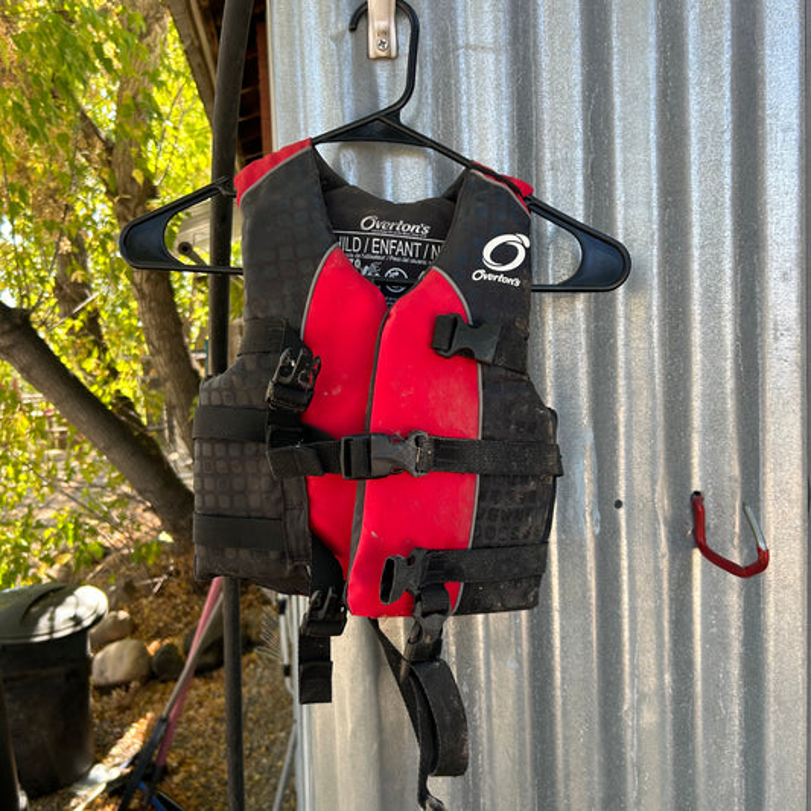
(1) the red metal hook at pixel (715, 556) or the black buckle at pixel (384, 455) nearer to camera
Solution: the black buckle
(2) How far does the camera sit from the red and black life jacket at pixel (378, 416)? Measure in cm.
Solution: approx. 88.0 cm
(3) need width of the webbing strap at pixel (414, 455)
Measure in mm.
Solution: approx. 32 mm
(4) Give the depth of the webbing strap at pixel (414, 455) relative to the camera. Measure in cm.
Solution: approx. 86.2 cm
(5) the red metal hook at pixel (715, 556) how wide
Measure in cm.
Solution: approx. 6.4 cm
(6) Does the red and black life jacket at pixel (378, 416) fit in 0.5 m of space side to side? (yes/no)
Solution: yes
